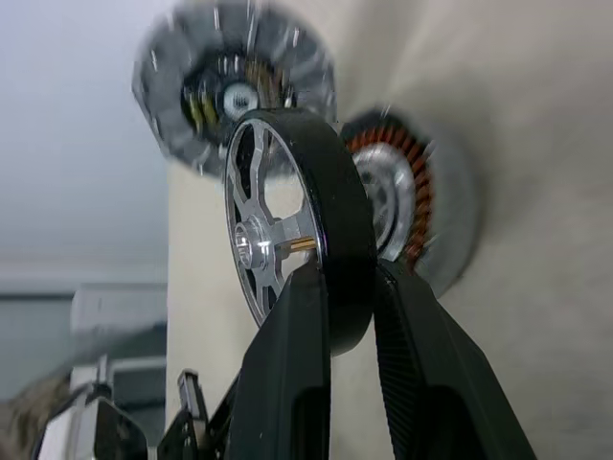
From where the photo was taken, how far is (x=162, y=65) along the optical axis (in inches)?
6.46

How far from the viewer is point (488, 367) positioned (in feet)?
0.214

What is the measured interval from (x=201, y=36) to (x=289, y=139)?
95 mm

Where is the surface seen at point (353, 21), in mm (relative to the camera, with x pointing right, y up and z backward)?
(30, 128, -230)

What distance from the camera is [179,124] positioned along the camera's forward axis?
0.599 feet

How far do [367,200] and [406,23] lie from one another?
149 millimetres

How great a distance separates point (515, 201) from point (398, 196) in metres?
0.043

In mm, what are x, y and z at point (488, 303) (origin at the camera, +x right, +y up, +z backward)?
(71, -28, -144)

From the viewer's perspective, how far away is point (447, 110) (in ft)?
0.555

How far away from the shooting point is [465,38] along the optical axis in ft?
0.536

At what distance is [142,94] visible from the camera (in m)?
0.171

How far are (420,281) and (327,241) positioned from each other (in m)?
0.021

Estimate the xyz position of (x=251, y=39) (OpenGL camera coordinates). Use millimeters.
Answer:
(-23, 83, -162)

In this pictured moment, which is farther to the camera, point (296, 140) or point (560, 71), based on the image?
point (560, 71)

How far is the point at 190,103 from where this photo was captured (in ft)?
0.584

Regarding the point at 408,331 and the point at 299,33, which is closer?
the point at 408,331

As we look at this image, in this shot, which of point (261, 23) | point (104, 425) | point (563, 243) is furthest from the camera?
point (104, 425)

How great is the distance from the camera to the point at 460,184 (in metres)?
0.134

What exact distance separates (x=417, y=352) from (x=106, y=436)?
0.199 metres

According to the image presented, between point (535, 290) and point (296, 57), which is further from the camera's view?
point (296, 57)

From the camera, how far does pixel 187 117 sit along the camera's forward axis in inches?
7.15

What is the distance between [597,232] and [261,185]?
0.357 feet

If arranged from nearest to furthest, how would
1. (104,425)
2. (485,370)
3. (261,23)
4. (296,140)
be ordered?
(485,370) < (296,140) < (261,23) < (104,425)
